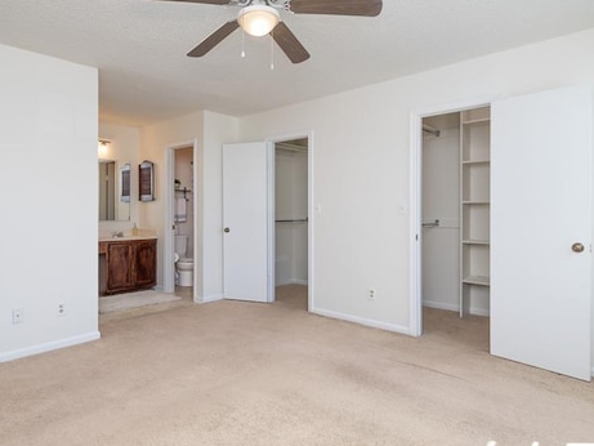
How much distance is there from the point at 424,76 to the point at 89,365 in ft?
12.0

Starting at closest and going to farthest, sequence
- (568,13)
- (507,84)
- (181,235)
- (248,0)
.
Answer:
(248,0) < (568,13) < (507,84) < (181,235)

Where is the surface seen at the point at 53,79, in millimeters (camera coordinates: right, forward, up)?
(-2011, 3169, 1185)

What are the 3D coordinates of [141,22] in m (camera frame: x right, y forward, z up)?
(-1.02, 2.55, 1.31)

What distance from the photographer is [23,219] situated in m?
3.04

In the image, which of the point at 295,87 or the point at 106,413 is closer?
the point at 106,413

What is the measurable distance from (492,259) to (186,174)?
4.59m

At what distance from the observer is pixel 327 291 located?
15.0 ft

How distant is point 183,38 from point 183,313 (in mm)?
2889

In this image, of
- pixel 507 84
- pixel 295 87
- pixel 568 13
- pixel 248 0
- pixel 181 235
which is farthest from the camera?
pixel 181 235

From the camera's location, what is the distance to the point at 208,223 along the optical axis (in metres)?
5.15

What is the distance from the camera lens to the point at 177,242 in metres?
6.26

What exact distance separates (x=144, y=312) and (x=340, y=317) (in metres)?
2.12

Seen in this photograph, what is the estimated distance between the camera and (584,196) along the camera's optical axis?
3.03 meters

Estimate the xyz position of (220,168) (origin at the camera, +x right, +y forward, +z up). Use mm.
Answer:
(-999, 5278, 713)

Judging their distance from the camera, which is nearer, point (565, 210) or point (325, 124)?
point (565, 210)

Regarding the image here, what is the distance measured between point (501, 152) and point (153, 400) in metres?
3.03

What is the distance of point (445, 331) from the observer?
410cm

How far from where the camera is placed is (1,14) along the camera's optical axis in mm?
2375

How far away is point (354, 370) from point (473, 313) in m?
2.31

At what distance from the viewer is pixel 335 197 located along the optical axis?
4.48m

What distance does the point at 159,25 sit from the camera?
260cm

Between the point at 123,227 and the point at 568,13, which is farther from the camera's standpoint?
the point at 123,227
